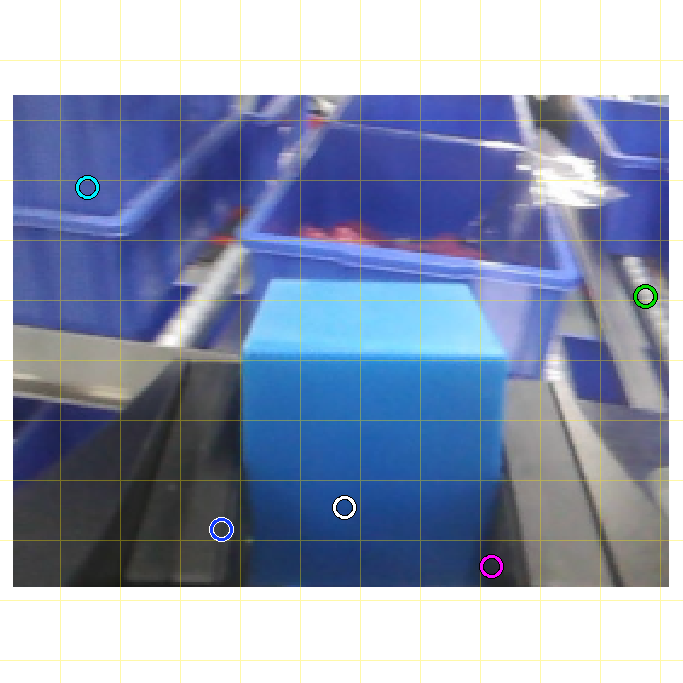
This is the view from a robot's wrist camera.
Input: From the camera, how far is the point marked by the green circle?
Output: 108.1 centimetres
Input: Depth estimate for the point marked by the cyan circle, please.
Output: 77.8 centimetres
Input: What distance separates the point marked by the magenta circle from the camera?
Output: 10.1 centimetres
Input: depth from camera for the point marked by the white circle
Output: 10.7 centimetres
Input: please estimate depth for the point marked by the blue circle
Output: 8.9 centimetres
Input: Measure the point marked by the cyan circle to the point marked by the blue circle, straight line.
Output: 75.6 centimetres
